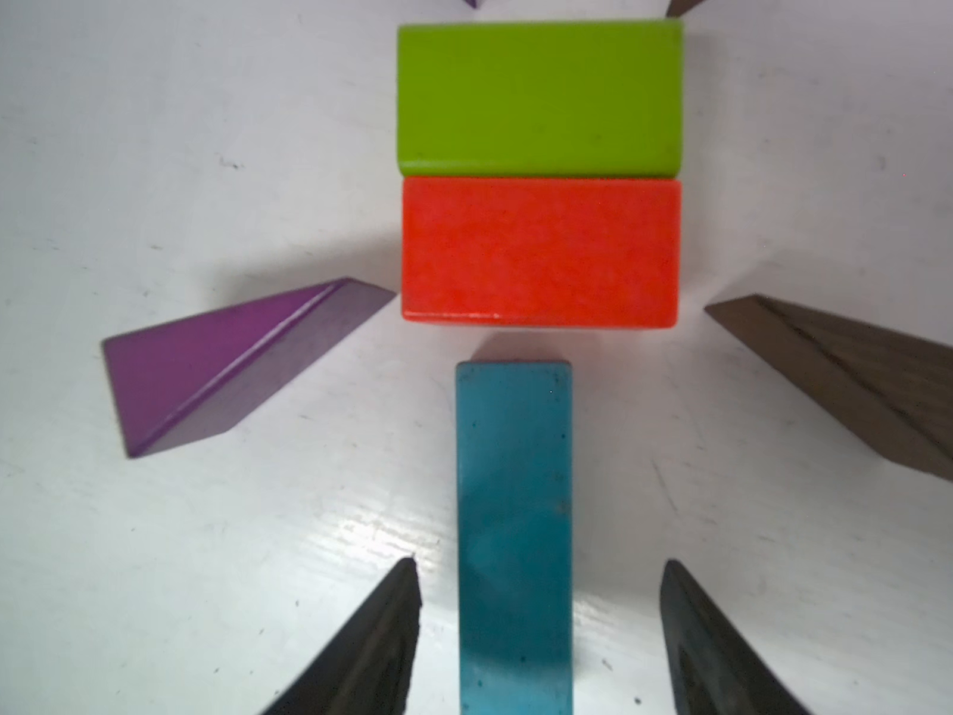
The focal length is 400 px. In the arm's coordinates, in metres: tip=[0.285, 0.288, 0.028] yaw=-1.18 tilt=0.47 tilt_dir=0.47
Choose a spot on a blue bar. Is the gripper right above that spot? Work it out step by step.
Blue bar: pixel (514, 497)
Spot straight below the gripper: (533, 566)
Gap right in the image ≈ -0.005 m
Gap up in the image ≈ 0.016 m
Image right, in the arm's axes = (cos(yaw), sin(yaw)) = (cos(-1.18), sin(-1.18)) = (0.381, -0.925)
Image up, in the arm's axes = (-sin(yaw), cos(yaw)) = (0.925, 0.381)
Move = gap right × image right + gap up × image up = -0.005 × (0.381, -0.925) + 0.016 × (0.925, 0.381) = (0.013, 0.011) m
Target = tip + move = (0.285, 0.288) + (0.013, 0.011) = (0.298, 0.299) m
Length of the move = √(0.013² + 0.011²) = 0.017 m
Lined up (within 0.02 m)? 0.017 < 0.02, so yes
